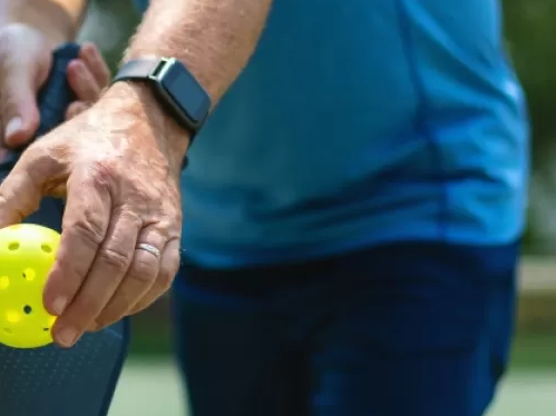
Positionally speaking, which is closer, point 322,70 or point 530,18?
point 322,70

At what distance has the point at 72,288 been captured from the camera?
60.5 inches

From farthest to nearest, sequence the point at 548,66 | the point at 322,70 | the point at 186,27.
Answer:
the point at 548,66
the point at 322,70
the point at 186,27

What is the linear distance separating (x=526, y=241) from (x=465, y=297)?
1851cm

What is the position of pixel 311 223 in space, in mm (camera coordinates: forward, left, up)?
(2562, -52, -24)

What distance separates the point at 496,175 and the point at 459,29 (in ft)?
0.78

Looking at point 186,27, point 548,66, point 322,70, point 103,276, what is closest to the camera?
point 103,276

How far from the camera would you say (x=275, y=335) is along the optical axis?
2.65m

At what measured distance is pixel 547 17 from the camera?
2728 centimetres

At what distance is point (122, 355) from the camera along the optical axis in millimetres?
2113

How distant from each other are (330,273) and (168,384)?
1133 centimetres

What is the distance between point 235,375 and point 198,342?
0.38ft

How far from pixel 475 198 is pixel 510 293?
199 millimetres

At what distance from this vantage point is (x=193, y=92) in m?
1.81

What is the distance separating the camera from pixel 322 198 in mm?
2555

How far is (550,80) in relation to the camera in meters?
26.8

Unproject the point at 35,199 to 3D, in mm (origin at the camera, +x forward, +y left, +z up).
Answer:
(1656, 251, 9)

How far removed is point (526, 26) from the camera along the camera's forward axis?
88.7 feet

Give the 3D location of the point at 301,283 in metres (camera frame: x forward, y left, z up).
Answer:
(2.59, -0.04, -0.12)

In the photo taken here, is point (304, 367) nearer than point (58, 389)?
No

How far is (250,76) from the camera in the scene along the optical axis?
8.49ft

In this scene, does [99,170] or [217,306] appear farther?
[217,306]

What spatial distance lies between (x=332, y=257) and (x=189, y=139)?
74 centimetres
